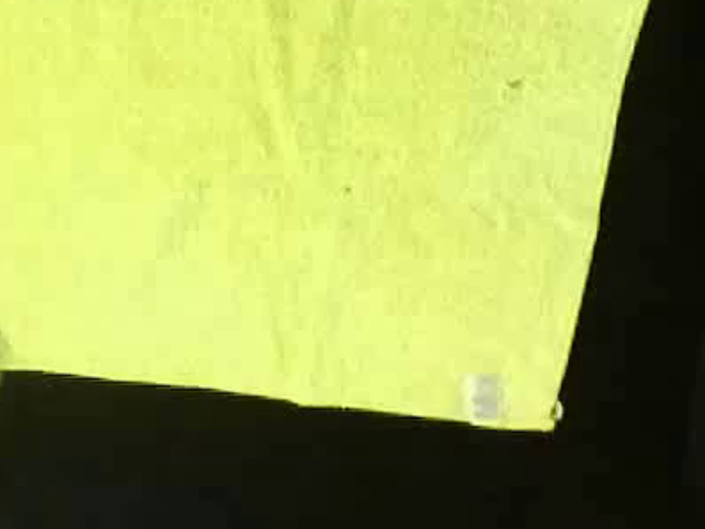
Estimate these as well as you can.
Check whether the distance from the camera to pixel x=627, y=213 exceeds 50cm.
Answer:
yes
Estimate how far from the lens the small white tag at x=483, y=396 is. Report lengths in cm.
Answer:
85.6cm
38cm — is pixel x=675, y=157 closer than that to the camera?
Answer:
no
